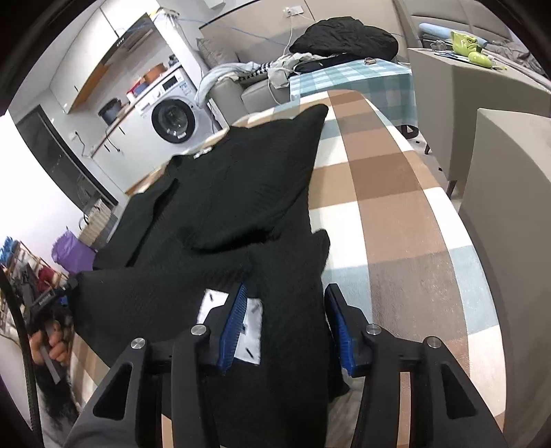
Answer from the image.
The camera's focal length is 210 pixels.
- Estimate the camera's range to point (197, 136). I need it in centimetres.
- 196.3 cm.
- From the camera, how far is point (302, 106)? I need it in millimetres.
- 423 mm.
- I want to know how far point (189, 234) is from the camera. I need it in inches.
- 9.8 in.
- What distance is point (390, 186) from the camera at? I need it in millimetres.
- 197 mm.
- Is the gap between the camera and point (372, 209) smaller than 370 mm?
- Yes.
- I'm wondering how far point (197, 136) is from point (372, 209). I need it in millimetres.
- 2299 mm.
